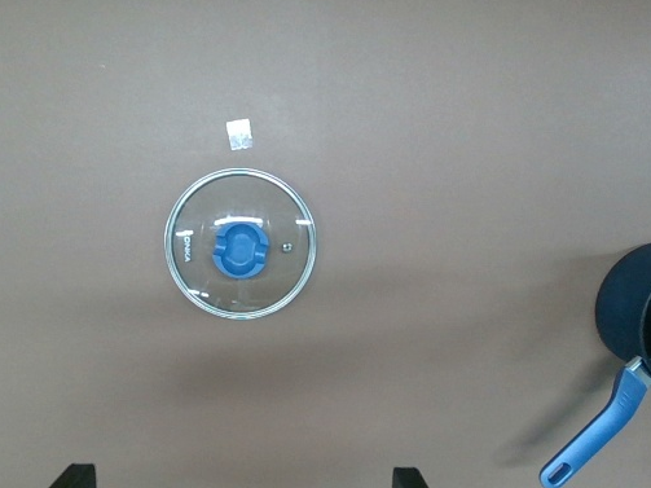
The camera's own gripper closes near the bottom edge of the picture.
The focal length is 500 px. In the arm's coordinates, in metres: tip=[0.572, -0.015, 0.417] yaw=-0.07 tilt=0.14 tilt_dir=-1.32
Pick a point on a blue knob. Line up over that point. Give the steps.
Blue knob: pixel (241, 247)
Where the gripper would land: (252, 268)
Offset right in the image ≈ -0.012 m
Offset up in the image ≈ 0.022 m
Image right, in the arm's axes = (cos(yaw), sin(yaw)) = (cos(-0.07), sin(-0.07)) = (0.998, -0.070)
Image up, in the arm's axes = (-sin(yaw), cos(yaw)) = (0.070, 0.998)
Move = offset right × image right + offset up × image up = -0.012 × (0.998, -0.070) + 0.022 × (0.070, 0.998) = (-0.010, 0.023) m
Goal = tip + move = (0.572, -0.015) + (-0.010, 0.023) = (0.562, 0.008) m
Length of the move = √((-0.010)² + 0.023²) = 0.025 m
Lined up already (within 0.02 m)? 0.025 ≥ 0.02, so no
